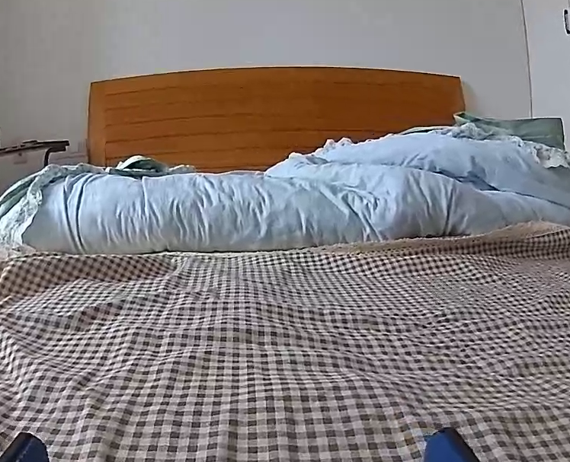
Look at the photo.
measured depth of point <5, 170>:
1.693 metres
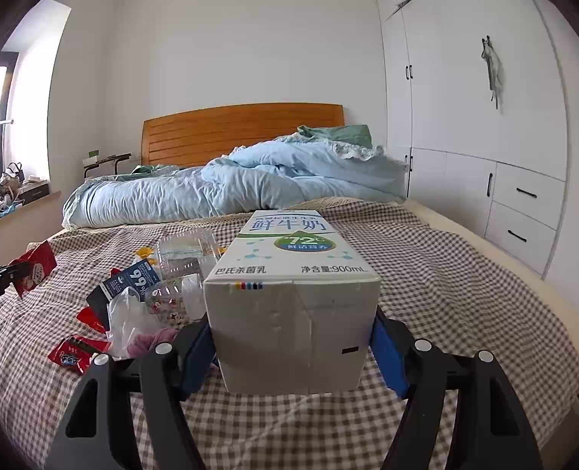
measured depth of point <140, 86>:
1.511 metres
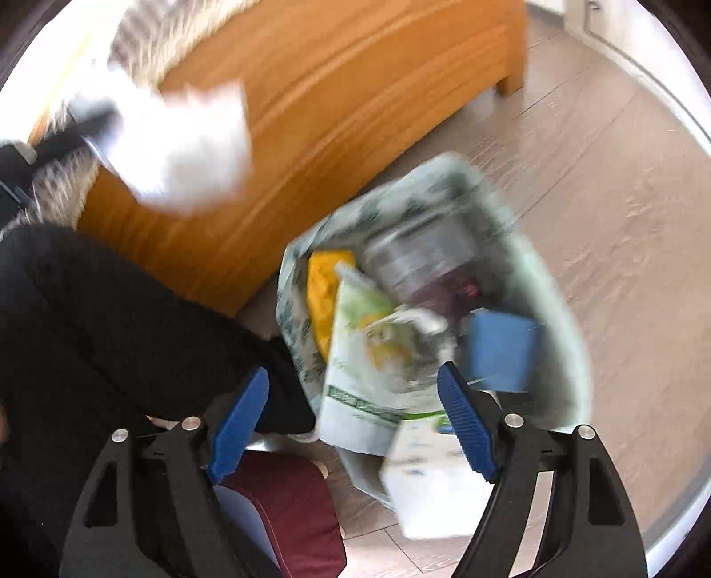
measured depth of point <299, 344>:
0.241 metres
